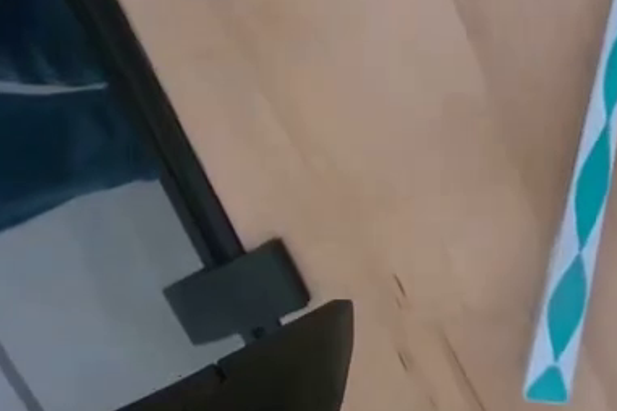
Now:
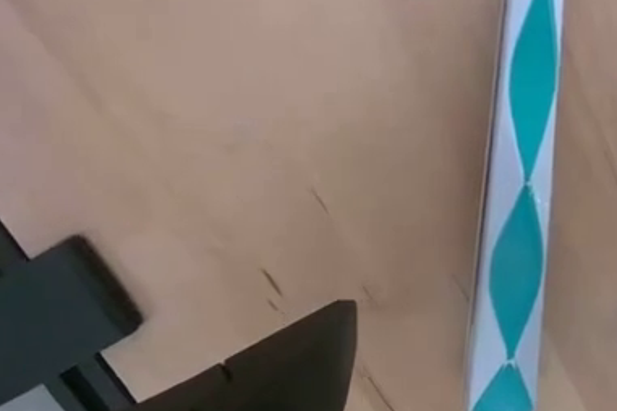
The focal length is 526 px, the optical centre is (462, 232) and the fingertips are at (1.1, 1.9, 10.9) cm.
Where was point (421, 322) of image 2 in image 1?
[497, 327]
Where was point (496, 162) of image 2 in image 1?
[561, 235]
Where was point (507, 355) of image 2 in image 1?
[554, 359]
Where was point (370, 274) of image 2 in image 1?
[466, 289]
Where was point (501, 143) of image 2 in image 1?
[565, 225]
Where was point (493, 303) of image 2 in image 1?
[547, 323]
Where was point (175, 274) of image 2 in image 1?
[337, 271]
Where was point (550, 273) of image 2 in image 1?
[589, 310]
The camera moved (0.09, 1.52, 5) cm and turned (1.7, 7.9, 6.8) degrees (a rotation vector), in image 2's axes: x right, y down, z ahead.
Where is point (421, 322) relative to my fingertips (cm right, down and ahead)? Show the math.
Match in image 1: (497, 327)
Lens distortion: small
Corrected for the turn = (497, 327) rotated by (-1.7, -7.9, -6.8) degrees = (437, 343)
Parallax in y = 343 - 322 = 21 px
Pixels from centre = 343 - 232 = 111 px
Depth = (focal length * move down - pixels from centre * move ahead) / parallax = (526 * 1.52 - 111 * 5) / 21 = (799.52 - 555) / 21 = 244.52 / 21 = 11.6 cm
Right of the camera = (x - centre x) * depth / focal length = (421 - 462) * 11.6 / 526 = -0.9 cm
Down from the camera = (y - centre y) * depth / focal length = (322 - 232) * 11.6 / 526 = 2.0 cm
From the fingertips = (right, down, depth) - fingertips = (-0.9, 2.0, 11.6) - (1.1, 1.9, 10.9) = (-2.0, 0.1, 0.7) cm
Between the fingers? maybe
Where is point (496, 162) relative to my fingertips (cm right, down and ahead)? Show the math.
Match in image 1: (561, 235)
Lens distortion: small
Corrected for the turn = (561, 235) rotated by (-1.7, -7.9, -6.8) degrees = (488, 243)
Parallax in y = 243 - 162 = 81 px
Pixels from centre = 243 - 232 = 11 px
Depth = (focal length * move down - pixels from centre * move ahead) / parallax = (526 * 1.52 - 11 * 5) / 81 = (799.52 - 55) / 81 = 744.52 / 81 = 9.2 cm
Right of the camera = (x - centre x) * depth / focal length = (496 - 462) * 9.2 / 526 = 0.6 cm
Down from the camera = (y - centre y) * depth / focal length = (162 - 232) * 9.2 / 526 = -1.2 cm
From the fingertips = (right, down, depth) - fingertips = (0.6, -1.2, 9.2) - (1.1, 1.9, 10.9) = (-0.5, -3.1, -1.7) cm
Between the fingers? no
